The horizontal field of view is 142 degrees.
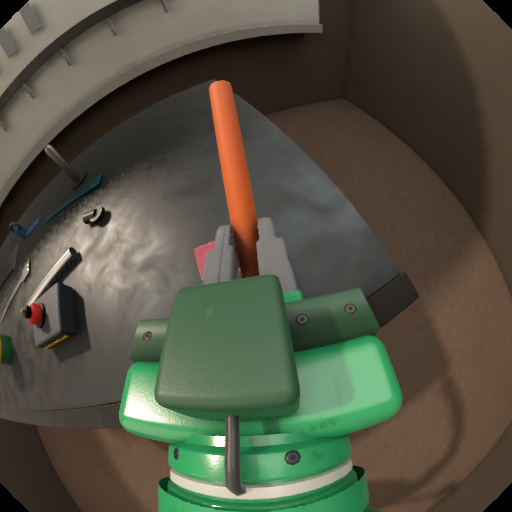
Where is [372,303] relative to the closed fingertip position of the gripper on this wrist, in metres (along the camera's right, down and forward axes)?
(0.145, 0.071, 0.056)

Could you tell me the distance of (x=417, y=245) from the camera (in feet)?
3.391

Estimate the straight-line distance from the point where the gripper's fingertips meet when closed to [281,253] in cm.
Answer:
5.2

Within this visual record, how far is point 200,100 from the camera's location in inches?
18.99

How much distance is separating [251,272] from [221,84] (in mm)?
158

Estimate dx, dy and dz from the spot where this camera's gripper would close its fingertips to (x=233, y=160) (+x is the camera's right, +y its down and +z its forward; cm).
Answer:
(-1.0, -5.5, -2.0)

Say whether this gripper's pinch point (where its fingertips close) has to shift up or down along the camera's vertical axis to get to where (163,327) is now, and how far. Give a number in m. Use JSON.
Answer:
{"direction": "down", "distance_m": 0.043}

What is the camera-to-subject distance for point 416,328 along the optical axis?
860 mm

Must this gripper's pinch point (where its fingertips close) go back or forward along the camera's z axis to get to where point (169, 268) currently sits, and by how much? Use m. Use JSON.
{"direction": "forward", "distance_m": 0.121}

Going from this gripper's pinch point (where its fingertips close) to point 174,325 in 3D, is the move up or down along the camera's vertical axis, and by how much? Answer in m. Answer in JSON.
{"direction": "down", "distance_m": 0.032}

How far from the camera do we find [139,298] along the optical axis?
0.267 metres

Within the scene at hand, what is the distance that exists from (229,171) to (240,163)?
0.40 inches

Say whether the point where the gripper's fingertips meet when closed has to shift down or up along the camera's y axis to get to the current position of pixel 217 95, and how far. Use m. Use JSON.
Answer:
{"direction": "up", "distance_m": 0.116}

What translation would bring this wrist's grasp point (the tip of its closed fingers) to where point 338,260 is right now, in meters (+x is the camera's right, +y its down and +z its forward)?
(0.113, 0.020, 0.094)

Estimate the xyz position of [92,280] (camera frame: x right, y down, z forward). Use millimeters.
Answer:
(-299, 45, 292)

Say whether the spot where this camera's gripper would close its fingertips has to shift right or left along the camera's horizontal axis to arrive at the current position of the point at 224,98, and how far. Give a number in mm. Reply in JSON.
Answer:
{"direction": "left", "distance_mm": 19}

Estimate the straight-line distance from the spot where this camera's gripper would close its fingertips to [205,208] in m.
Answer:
0.179

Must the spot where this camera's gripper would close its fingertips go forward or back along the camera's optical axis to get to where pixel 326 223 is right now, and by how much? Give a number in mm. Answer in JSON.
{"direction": "forward", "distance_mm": 116}

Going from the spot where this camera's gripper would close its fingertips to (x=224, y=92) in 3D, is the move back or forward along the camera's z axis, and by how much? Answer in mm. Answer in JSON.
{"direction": "back", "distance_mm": 28}

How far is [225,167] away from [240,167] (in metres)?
0.011
